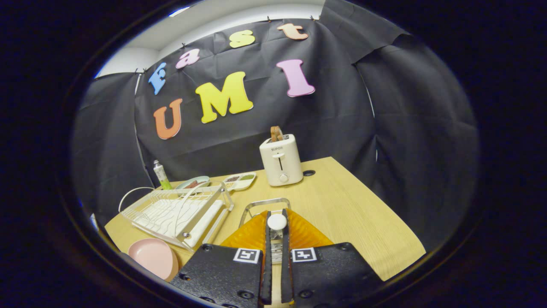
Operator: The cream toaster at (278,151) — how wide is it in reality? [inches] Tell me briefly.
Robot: About 4.5 inches across.
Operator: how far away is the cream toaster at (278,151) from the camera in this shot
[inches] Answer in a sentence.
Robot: The camera is 16.4 inches from the cream toaster at (278,151).
